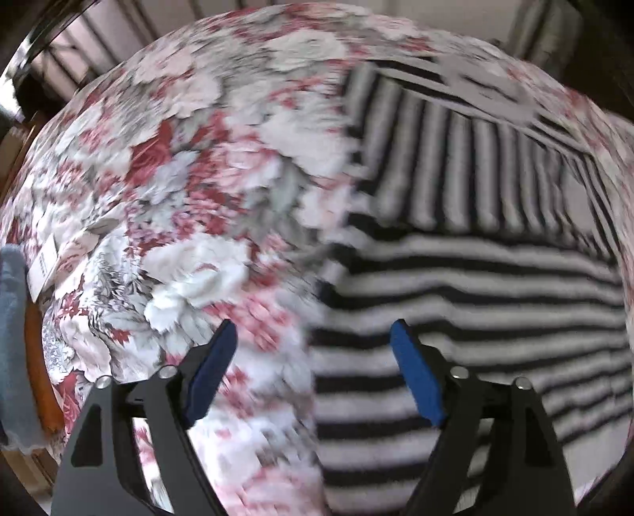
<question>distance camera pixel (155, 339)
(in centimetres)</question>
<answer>Its depth is about 14.5 centimetres.</answer>
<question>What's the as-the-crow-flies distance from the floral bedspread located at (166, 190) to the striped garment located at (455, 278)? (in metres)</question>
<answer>roughly 0.249 metres</answer>
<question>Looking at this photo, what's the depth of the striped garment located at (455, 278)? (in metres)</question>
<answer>I'd estimate 0.148 metres.</answer>
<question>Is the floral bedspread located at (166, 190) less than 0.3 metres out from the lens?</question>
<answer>Yes.</answer>
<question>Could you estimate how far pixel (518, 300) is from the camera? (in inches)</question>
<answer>The camera is 5.4 inches from pixel (518, 300).</answer>
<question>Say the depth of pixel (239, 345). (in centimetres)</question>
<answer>I'd estimate 14.7 centimetres.</answer>
